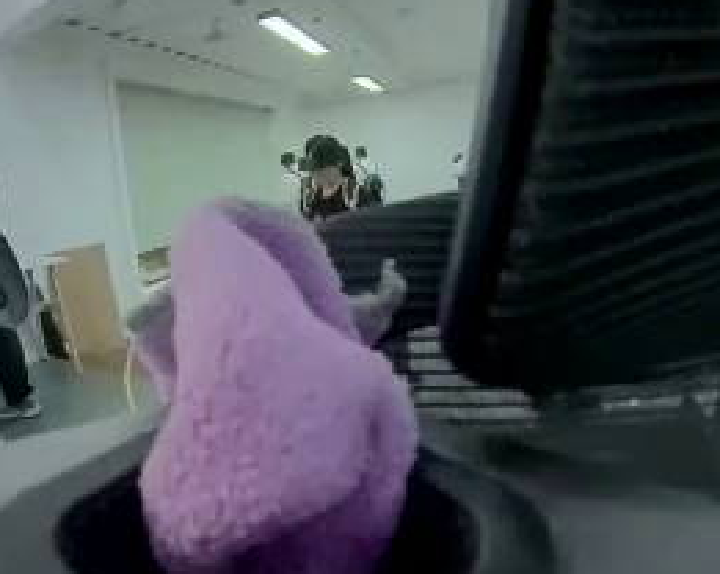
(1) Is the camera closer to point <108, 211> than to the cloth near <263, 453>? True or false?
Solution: False
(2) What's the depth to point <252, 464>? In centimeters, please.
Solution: 6.6 centimeters
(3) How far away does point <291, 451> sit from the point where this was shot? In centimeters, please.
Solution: 6.7 centimeters
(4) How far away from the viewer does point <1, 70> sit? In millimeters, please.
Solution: 1860 millimeters
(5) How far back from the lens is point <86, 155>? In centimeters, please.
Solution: 265.5 centimeters
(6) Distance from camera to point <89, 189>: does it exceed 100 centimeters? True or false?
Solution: True
